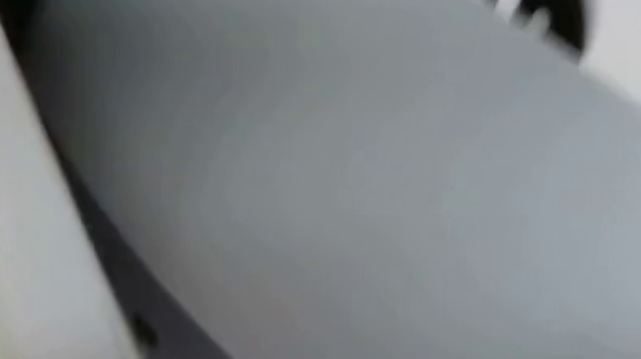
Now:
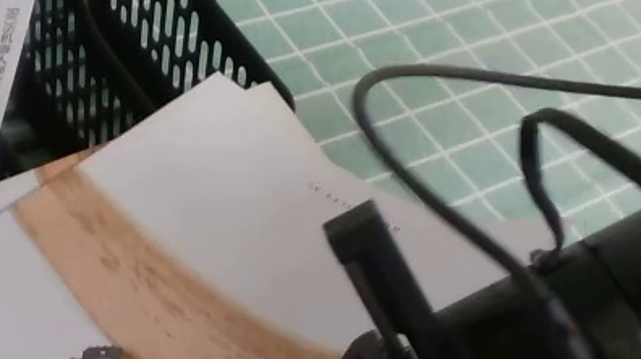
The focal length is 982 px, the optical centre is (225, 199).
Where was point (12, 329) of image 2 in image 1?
out of view
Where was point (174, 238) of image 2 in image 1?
out of view
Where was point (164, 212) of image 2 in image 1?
out of view
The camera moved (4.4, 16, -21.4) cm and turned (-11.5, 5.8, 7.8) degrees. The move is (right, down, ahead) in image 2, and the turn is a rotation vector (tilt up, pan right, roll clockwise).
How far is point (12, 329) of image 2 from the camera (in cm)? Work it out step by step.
Match in image 1: out of view, so can't triangulate
Estimated depth ≈ 42.6 cm
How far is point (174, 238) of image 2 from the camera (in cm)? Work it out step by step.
Match in image 1: out of view, so can't triangulate
Estimated depth ≈ 47.9 cm
